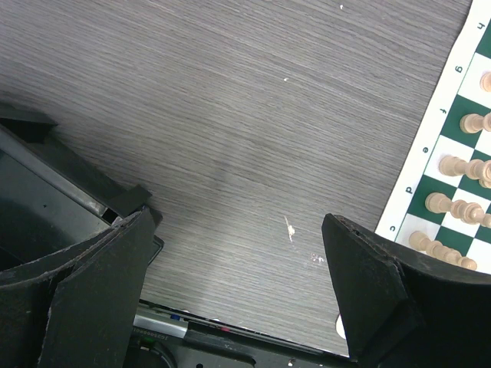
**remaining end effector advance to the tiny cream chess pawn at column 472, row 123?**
The tiny cream chess pawn at column 472, row 123 is 11.7 cm ahead.

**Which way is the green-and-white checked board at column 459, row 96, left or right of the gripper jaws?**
Right, judging by the image.

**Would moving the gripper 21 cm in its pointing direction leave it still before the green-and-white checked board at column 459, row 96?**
No.

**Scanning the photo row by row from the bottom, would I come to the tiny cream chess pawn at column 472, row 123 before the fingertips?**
No.

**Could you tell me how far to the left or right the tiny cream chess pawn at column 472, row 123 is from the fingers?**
About 19.5 cm right, I think.

